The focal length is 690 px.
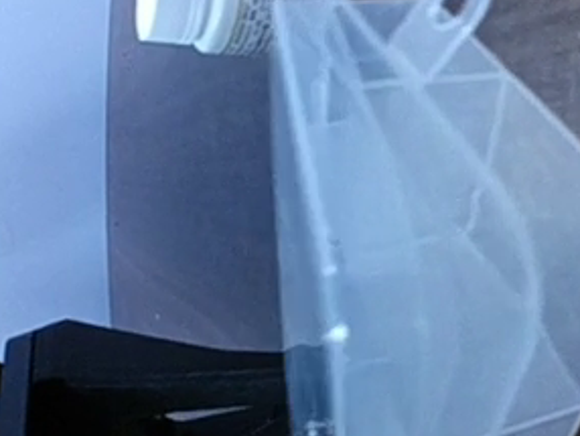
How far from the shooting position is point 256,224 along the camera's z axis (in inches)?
11.02

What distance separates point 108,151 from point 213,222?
324 mm

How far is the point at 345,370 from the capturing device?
6.4cm

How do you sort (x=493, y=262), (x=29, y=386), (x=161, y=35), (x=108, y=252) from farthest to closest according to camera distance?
1. (x=108, y=252)
2. (x=161, y=35)
3. (x=29, y=386)
4. (x=493, y=262)

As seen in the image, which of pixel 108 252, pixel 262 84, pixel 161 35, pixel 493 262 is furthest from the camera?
pixel 108 252

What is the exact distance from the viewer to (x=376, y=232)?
2.32 inches

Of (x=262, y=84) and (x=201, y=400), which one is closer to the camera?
(x=201, y=400)

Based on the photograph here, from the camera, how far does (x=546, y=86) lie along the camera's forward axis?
132 millimetres

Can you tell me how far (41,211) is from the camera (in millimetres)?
660

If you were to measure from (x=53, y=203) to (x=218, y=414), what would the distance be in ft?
1.744

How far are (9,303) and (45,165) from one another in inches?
5.58

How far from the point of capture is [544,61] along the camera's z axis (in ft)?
0.435

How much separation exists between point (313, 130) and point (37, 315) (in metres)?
0.661

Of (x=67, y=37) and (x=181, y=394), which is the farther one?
(x=67, y=37)

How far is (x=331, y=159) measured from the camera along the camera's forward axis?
0.208 feet

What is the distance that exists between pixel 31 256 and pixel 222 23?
1.739 ft

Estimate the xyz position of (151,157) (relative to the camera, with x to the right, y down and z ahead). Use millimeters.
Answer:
(-93, -41, 453)

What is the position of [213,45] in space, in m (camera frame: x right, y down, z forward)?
(-0.023, -0.052, 0.202)

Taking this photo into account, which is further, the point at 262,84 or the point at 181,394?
the point at 262,84

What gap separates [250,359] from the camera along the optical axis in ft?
0.532

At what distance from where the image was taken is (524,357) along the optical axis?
0.058 metres

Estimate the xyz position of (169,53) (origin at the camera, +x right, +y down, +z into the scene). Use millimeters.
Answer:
(-74, -100, 408)

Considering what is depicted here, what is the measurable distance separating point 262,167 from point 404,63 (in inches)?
8.07
